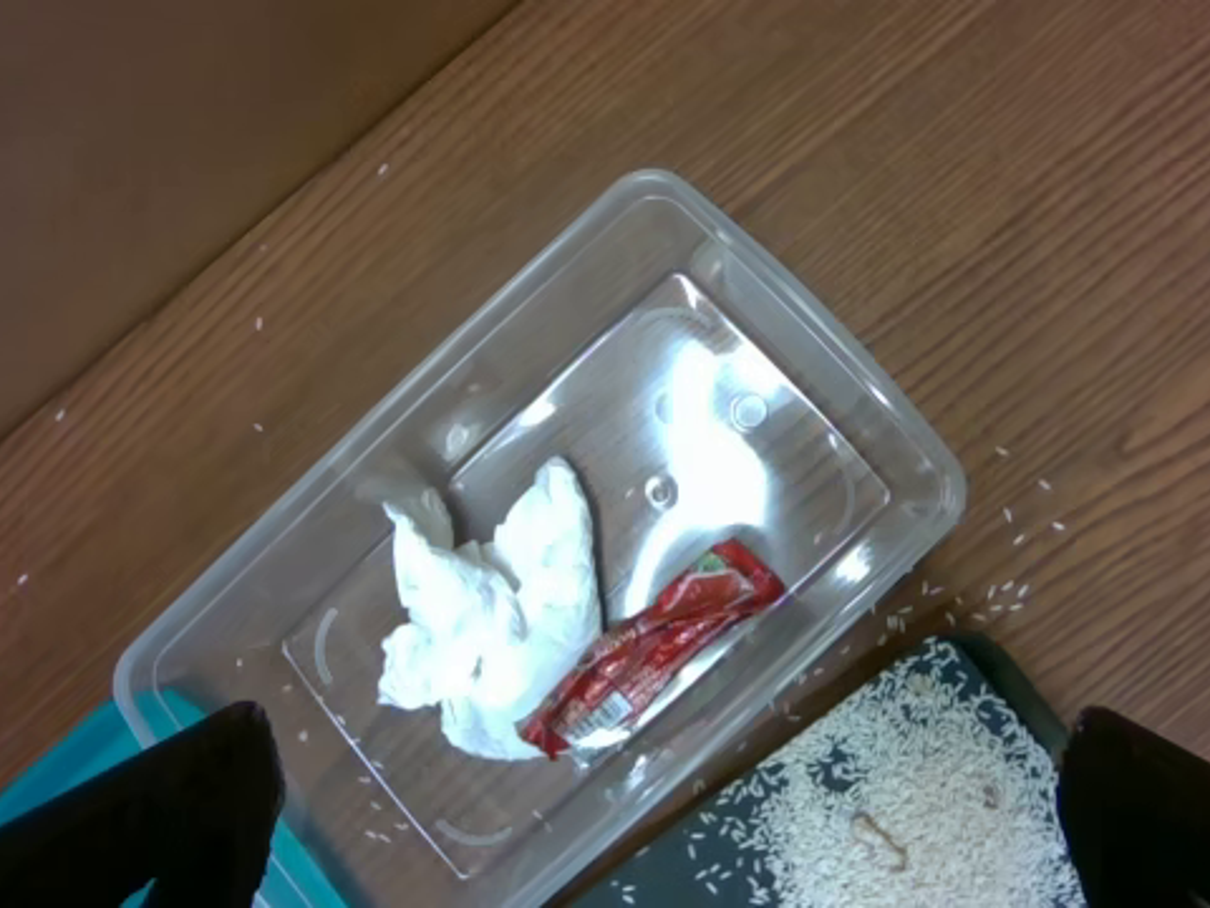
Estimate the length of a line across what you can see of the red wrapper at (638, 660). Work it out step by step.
Physical size ~ 13.1 cm
Opposite edges: (536, 745), (759, 561)
Apparent size = sqrt((759 - 536)**2 + (745 - 561)**2) = 289 px
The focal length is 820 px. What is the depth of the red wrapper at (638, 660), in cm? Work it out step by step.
Distance from the camera = focal length * physical size / apparent size = 820 * 13.1 / 289 = 37.2 cm
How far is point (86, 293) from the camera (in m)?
0.415
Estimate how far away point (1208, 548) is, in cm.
38.8
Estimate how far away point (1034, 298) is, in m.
0.409
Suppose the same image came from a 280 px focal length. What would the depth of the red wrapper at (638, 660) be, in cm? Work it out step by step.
Distance from the camera = focal length * physical size / apparent size = 280 * 13.1 / 289 = 12.7 cm
